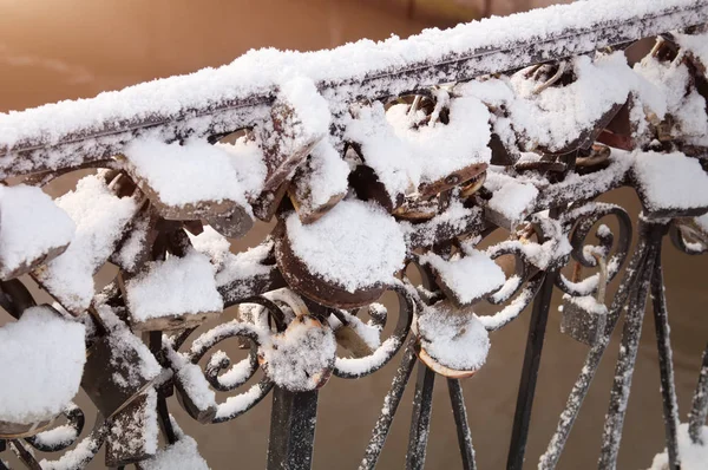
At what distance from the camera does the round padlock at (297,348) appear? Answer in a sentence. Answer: The range from the camera to the round padlock at (297,348) is 26.1 inches.
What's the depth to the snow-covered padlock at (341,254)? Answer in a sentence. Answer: Seen from the camera, the snow-covered padlock at (341,254) lies at a depth of 24.1 inches.
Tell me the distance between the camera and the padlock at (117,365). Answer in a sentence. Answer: The padlock at (117,365) lies at roughly 23.4 inches from the camera.
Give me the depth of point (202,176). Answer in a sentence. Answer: The distance between the lens and point (202,176) is 22.0 inches.
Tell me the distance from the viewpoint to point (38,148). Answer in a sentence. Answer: In camera coordinates, point (38,148) has a depth of 21.0 inches.
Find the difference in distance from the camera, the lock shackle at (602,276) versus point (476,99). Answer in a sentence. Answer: The depth of the lock shackle at (602,276) minus the depth of point (476,99) comes out to 7.8 inches.
